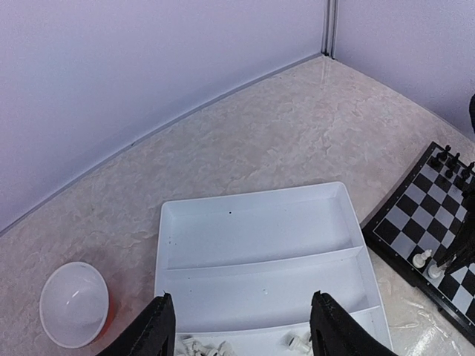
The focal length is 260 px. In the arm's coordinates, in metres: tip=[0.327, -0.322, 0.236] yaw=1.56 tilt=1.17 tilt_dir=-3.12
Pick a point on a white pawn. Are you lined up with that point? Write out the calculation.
White pawn: pixel (419, 259)
Spot straight below the gripper: (256, 346)
Offset right in the image ≈ 0.224 m
Offset up in the image ≈ 0.074 m
Image right, in the arm's axes = (cos(yaw), sin(yaw)) = (cos(1.56), sin(1.56)) = (0.011, 1.000)
Image up, in the arm's axes = (-sin(yaw), cos(yaw)) = (-1.000, 0.011)
Move = offset right × image right + offset up × image up = 0.224 × (0.011, 1.000) + 0.074 × (-1.000, 0.011) = (-0.072, 0.225) m
Target = tip + move = (0.327, -0.322) + (-0.072, 0.225) = (0.255, -0.097) m
Length of the move = √((-0.072)² + 0.225²) = 0.236 m
Lined up (within 0.02 m)? 0.236 ≥ 0.02, so no
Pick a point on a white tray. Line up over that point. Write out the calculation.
White tray: pixel (245, 259)
Spot straight below the gripper: (256, 346)
Offset right in the image ≈ -0.010 m
Offset up in the image ≈ 0.117 m
Image right, in the arm's axes = (cos(yaw), sin(yaw)) = (cos(1.56), sin(1.56)) = (0.011, 1.000)
Image up, in the arm's axes = (-sin(yaw), cos(yaw)) = (-1.000, 0.011)
Move = offset right × image right + offset up × image up = -0.010 × (0.011, 1.000) + 0.117 × (-1.000, 0.011) = (-0.117, -0.009) m
Target = tip + move = (0.327, -0.322) + (-0.117, -0.009) = (0.210, -0.331) m
Length of the move = √((-0.117)² + (-0.009)²) = 0.117 m
Lined up to begin with (within 0.02 m)? 0.117 ≥ 0.02, so no
